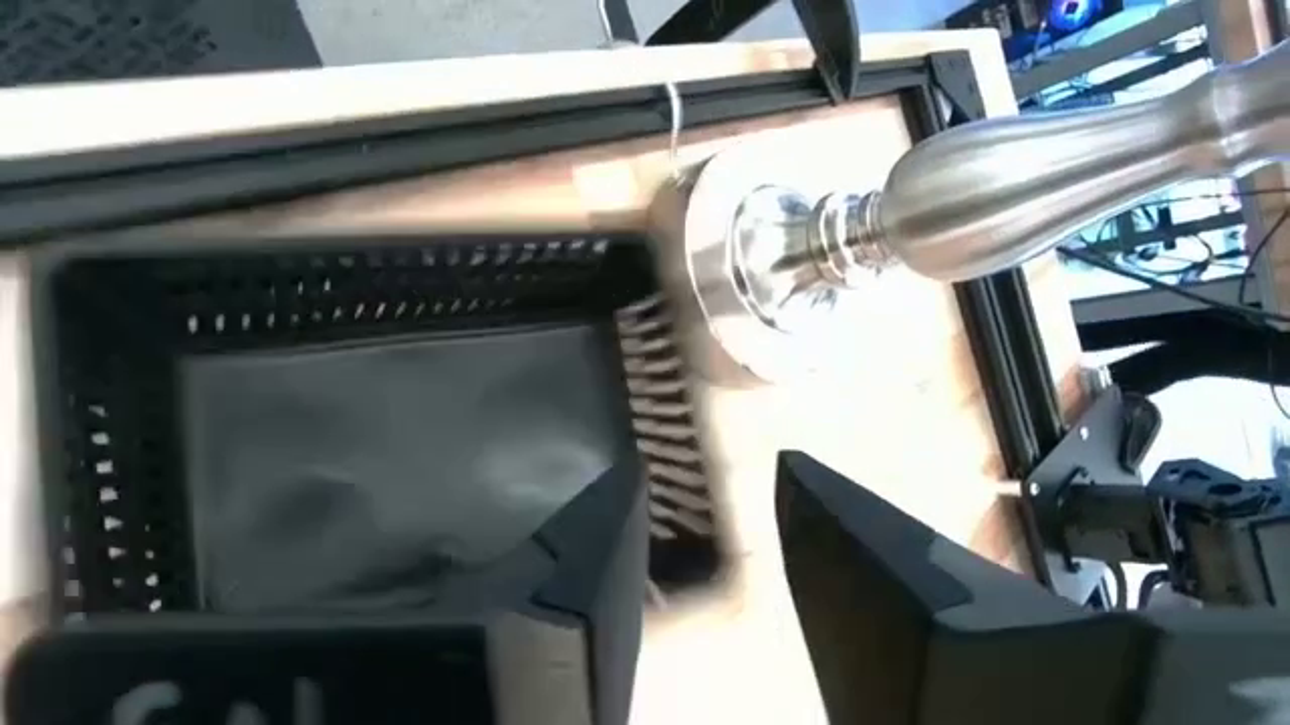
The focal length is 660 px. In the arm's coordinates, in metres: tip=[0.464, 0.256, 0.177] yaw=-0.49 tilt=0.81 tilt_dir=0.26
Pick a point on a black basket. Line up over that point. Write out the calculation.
Black basket: pixel (385, 444)
Where the gripper would land: (407, 484)
Offset right in the image: about -0.009 m
Offset up in the image: about 0.015 m
Image right, in the arm's axes = (cos(yaw), sin(yaw)) = (cos(-0.49), sin(-0.49)) = (0.882, -0.471)
Image up, in the arm's axes = (-sin(yaw), cos(yaw)) = (0.471, 0.882)
Move = offset right * image right + offset up * image up = -0.009 * (0.882, -0.471) + 0.015 * (0.471, 0.882) = (-0.001, 0.017) m
Target = tip + move = (0.464, 0.256) + (-0.001, 0.017) = (0.463, 0.273) m
Distance to move = sqrt((-0.001)^2 + 0.017^2) = 0.017 m
Lined up before the move (within 0.02 m)? 0.017 < 0.02, so yes
